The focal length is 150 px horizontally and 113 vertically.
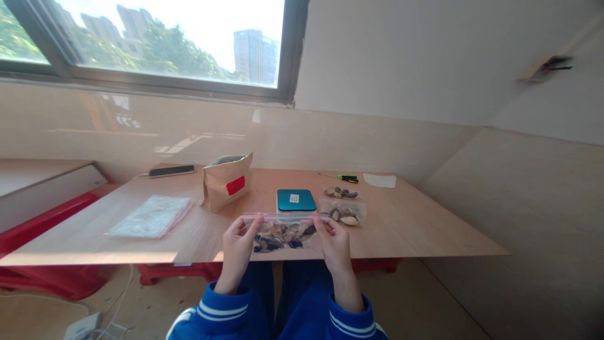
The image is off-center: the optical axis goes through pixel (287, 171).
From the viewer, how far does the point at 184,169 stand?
667 millimetres

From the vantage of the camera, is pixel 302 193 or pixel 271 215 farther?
pixel 302 193

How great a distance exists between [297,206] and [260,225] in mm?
233

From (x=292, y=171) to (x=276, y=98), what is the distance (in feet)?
1.40

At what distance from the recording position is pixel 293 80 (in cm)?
53.1

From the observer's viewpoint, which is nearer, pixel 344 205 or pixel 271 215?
pixel 271 215

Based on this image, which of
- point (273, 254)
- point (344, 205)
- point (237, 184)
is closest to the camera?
point (273, 254)

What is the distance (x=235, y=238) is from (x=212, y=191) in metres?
0.23

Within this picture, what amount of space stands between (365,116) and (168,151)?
9.103 feet

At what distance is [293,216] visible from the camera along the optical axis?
1.003 feet

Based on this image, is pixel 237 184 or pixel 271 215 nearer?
pixel 271 215

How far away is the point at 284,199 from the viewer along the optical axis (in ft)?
1.71

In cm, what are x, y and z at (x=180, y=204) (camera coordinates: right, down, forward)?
(-33.9, 14.0, 47.6)

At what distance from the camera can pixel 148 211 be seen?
42.9cm

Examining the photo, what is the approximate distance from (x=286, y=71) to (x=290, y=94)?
8.9cm

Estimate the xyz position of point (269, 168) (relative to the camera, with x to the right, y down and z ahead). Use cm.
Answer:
(-10.0, -2.1, 78.0)

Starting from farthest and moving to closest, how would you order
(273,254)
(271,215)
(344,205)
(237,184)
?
(344,205) → (237,184) → (273,254) → (271,215)

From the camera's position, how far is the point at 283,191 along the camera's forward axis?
56.4 centimetres

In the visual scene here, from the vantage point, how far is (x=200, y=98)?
0.55m

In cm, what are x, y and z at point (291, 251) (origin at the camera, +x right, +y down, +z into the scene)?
(0.6, 25.8, 36.4)

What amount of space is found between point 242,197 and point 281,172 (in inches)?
10.60

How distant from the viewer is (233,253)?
0.791 feet

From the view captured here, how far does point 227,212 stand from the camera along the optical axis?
47.9 cm
